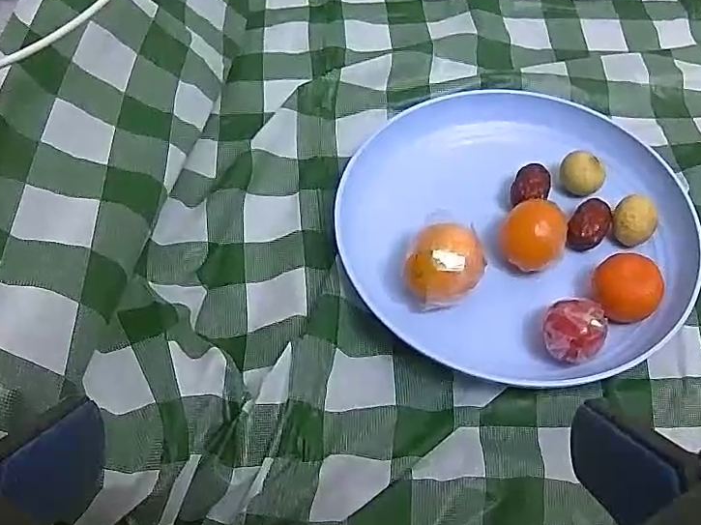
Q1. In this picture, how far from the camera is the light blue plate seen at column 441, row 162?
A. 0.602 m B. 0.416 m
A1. B

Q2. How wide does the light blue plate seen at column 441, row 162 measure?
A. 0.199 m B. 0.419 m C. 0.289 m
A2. A

